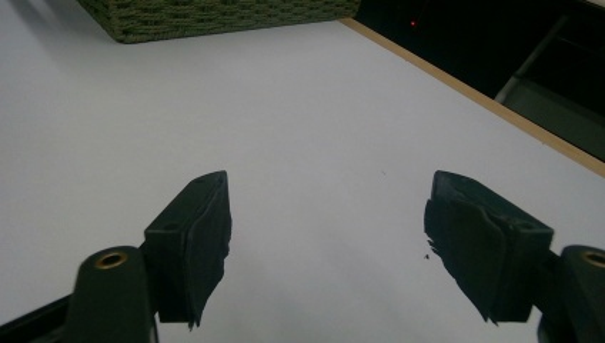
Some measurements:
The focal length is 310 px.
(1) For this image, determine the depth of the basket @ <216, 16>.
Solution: 34.1 cm.
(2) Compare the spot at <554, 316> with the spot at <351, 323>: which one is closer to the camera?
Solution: The spot at <554, 316>.
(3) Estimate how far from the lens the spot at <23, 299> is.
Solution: 13.3 cm.
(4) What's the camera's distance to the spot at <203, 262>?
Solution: 7.4 cm.
